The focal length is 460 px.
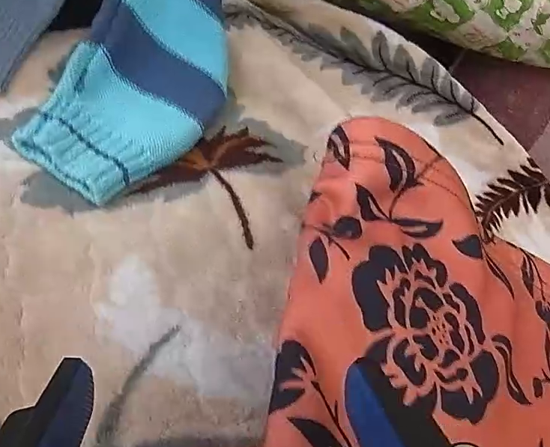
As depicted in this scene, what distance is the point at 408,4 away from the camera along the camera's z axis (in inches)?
12.50

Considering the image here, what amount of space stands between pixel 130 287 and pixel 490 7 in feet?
1.075

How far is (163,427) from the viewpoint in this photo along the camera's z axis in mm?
146

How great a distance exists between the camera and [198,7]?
255mm

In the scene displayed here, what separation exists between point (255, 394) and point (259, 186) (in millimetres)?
102

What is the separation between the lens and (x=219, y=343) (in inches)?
6.85

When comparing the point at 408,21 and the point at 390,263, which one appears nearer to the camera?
the point at 390,263

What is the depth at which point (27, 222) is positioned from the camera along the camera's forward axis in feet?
0.564

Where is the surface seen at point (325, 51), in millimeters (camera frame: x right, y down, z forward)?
(41, -132, 335)

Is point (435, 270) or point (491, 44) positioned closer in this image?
point (435, 270)

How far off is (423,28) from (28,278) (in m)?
0.340

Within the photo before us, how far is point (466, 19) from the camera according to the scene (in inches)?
12.46

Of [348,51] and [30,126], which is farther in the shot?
[348,51]

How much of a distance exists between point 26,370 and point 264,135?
0.175m

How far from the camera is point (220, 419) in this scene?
15.6 cm

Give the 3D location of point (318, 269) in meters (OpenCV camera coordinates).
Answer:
(0.016, 0.016, 0.163)

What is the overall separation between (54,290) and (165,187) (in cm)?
7.3

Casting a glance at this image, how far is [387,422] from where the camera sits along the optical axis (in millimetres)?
85

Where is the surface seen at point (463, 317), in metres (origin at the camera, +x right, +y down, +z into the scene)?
(0.079, 0.037, 0.177)

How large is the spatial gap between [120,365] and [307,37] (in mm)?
277

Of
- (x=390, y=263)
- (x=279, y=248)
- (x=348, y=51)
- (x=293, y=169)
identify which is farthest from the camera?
(x=348, y=51)

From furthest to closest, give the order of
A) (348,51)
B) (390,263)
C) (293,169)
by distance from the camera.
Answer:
(348,51) > (293,169) > (390,263)

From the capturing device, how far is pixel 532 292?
0.771 ft
